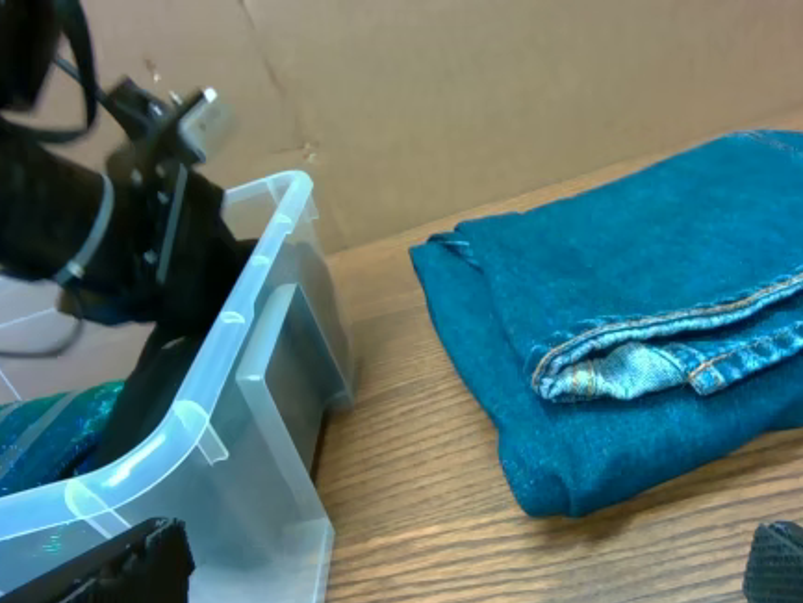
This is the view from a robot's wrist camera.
Question: What's the approach-axis offset to the jeans at pixel 752,318 from the fingertips?
Answer: about 7.4 inches

Question: Left or right of the gripper: the jeans at pixel 752,318?
Answer: right

